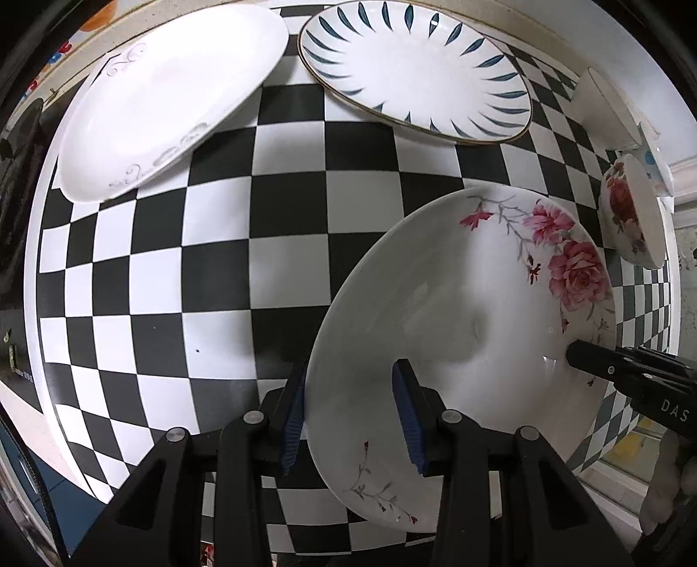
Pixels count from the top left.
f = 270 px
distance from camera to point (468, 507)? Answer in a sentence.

The depth of point (468, 507) is 0.043 meters.

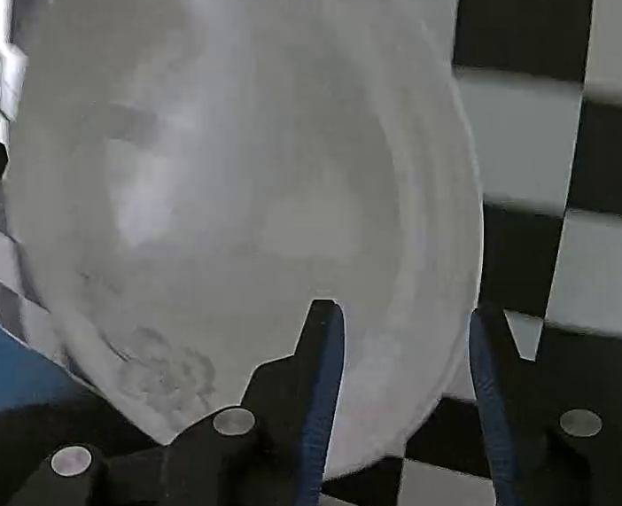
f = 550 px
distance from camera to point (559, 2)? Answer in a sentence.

The depth of point (559, 2) is 0.152 meters.

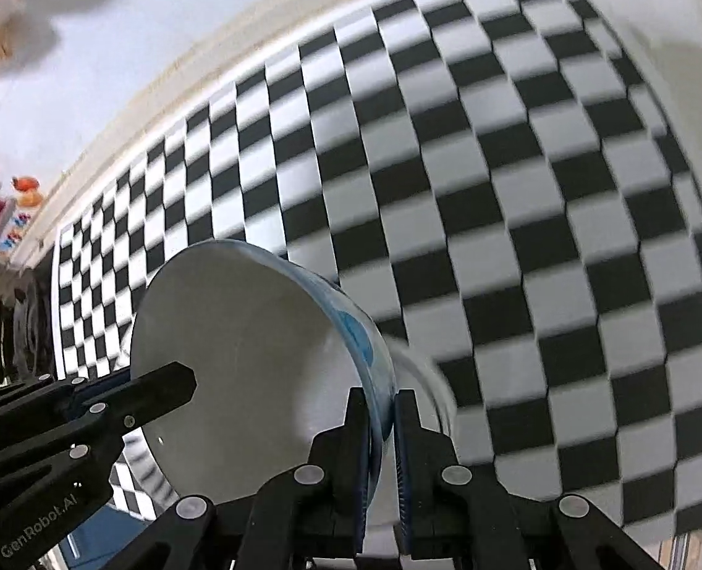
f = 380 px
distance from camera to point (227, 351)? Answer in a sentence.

The depth of point (227, 351) is 0.140 meters.

